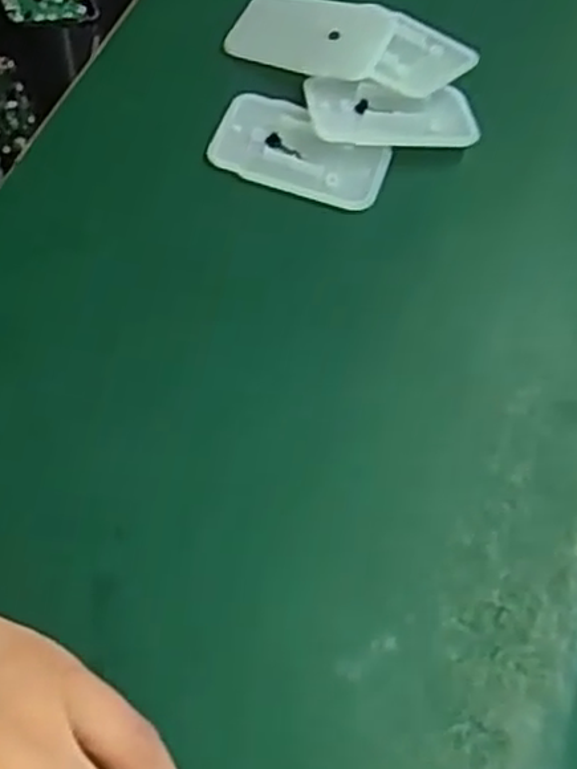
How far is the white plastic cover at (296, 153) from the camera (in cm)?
35.6
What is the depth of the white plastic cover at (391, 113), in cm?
35.9
